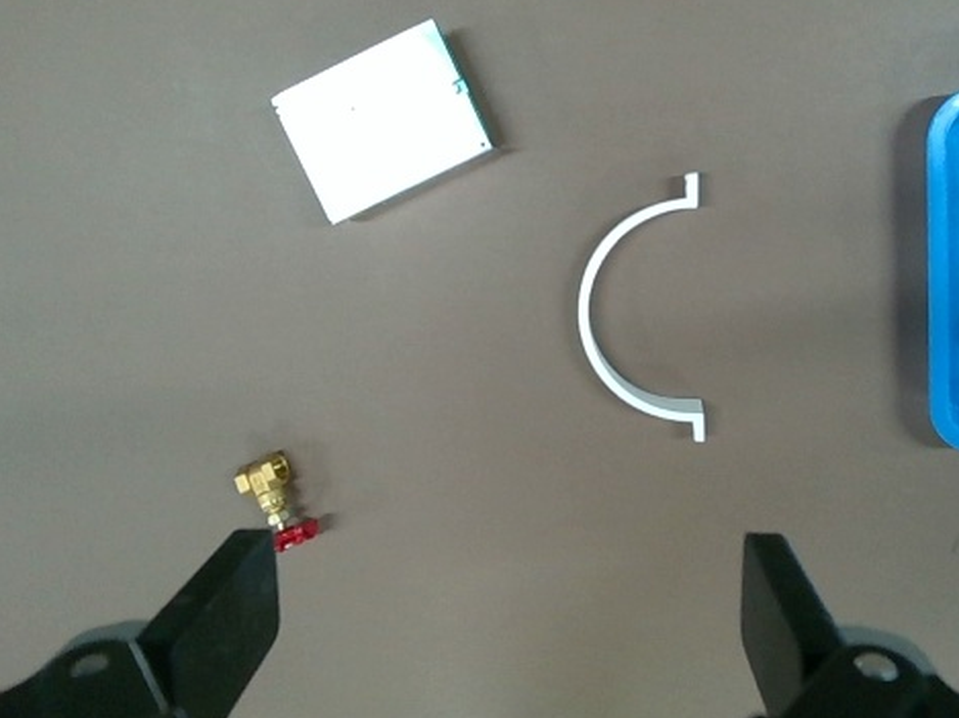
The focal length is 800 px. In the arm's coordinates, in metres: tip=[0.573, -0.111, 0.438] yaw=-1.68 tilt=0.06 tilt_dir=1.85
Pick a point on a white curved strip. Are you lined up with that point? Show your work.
White curved strip: at (677, 410)
Going straight down, the gripper lands at: (576, 293)
Error right in the picture ≈ 0.076 m
Error up in the picture ≈ -0.087 m
Picture right, in the arm's axes = (cos(yaw), sin(yaw)) = (cos(-1.68), sin(-1.68)) = (-0.109, -0.994)
Picture up, in the arm's axes = (-sin(yaw), cos(yaw)) = (0.994, -0.109)
Move = error right × picture right + error up × picture up = 0.076 × (-0.109, -0.994) + (-0.087) × (0.994, -0.109) = (-0.095, -0.066) m
Target = tip + move = (0.573, -0.111) + (-0.095, -0.066) = (0.478, -0.177) m
Distance to move = √((-0.095)² + (-0.066)²) = 0.116 m
Lined up (within 0.02 m)? 0.116 ≥ 0.02, so no
